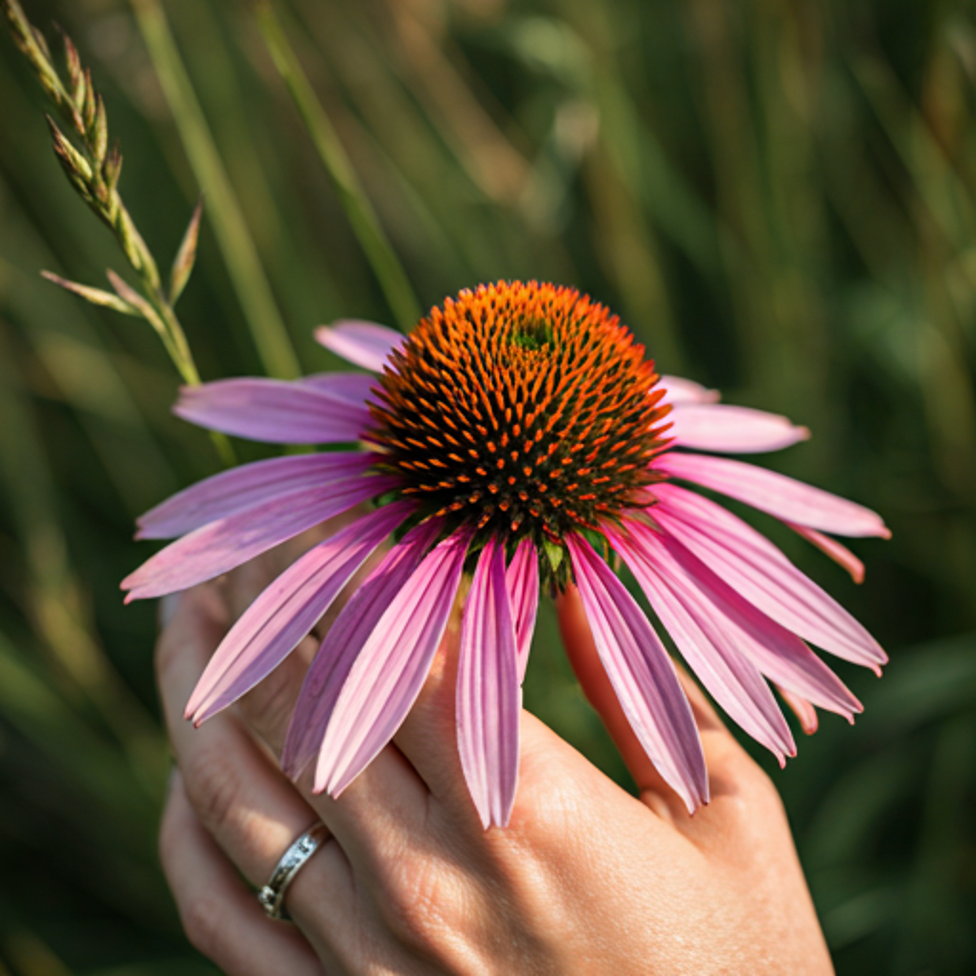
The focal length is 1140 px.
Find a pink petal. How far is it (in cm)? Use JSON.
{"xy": [488, 692], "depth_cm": 15.9}
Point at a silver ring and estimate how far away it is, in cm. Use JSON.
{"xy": [290, 870], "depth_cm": 18.3}
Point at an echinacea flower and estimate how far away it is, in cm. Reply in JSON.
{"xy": [525, 517], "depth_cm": 17.8}
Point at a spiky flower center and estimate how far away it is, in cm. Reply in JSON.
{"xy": [519, 412], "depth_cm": 18.2}
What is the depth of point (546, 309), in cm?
19.6
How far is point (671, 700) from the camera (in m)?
0.163
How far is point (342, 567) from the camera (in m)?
0.175
